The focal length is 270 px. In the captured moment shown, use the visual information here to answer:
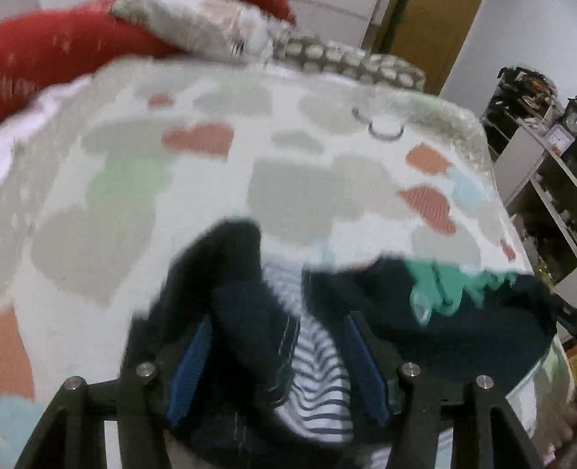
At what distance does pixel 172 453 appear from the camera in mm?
104

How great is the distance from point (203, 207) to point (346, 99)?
1.304ft

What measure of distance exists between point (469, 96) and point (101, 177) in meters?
2.947

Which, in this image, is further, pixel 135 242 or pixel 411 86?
pixel 411 86

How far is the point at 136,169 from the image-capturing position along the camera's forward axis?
0.239m

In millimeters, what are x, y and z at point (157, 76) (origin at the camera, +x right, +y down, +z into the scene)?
(-244, -303, 396)

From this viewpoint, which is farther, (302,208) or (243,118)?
(243,118)

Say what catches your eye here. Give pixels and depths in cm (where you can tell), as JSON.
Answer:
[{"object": "striped garment", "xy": [319, 379]}, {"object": "quilt", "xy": [117, 224], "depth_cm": 19.3}]

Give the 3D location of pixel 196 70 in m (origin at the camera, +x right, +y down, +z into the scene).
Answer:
(-0.182, -0.334, 0.440)

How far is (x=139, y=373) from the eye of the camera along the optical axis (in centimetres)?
6.5

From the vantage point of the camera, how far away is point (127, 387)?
5.8 centimetres

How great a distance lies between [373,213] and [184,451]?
0.887 feet

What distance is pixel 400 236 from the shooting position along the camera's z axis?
0.264m

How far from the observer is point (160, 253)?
7.41 inches

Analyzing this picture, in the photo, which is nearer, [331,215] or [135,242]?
[135,242]

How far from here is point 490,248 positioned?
0.981 feet

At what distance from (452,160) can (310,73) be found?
383 mm

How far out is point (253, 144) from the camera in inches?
12.09
